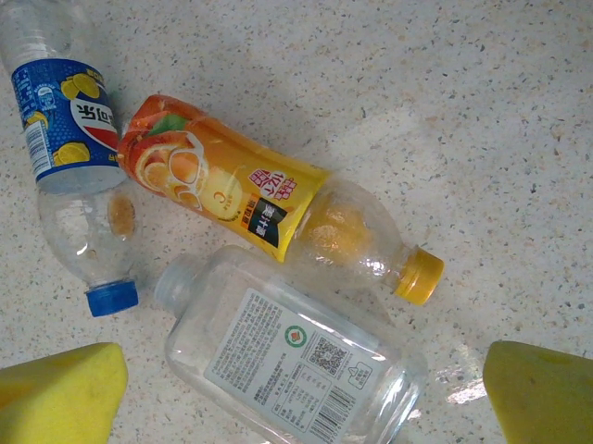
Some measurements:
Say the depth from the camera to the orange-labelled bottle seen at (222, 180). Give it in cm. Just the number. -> 20.5
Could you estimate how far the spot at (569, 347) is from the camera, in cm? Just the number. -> 21.8
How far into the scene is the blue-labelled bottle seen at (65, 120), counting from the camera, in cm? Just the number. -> 23.2
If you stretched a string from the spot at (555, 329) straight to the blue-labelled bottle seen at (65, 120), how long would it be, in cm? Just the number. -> 33.6
